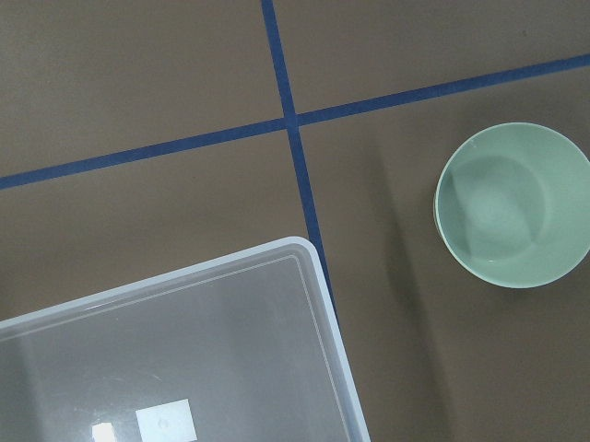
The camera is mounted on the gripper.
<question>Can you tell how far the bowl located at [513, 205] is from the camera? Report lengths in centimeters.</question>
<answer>~35.0 centimeters</answer>
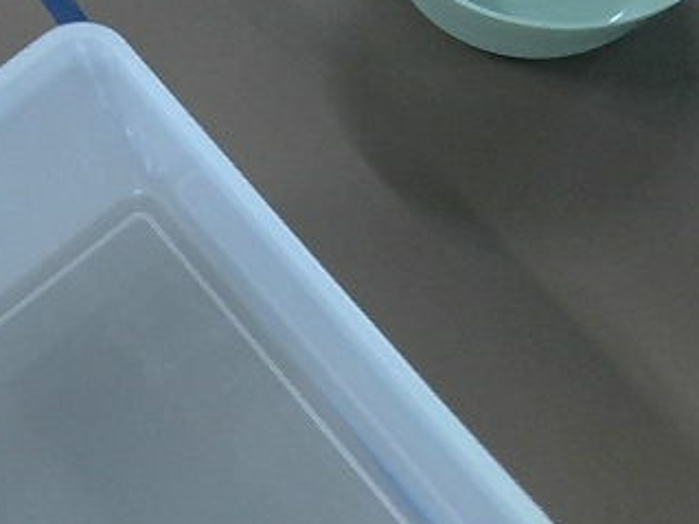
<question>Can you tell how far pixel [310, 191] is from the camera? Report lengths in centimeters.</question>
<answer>~33.5 centimeters</answer>
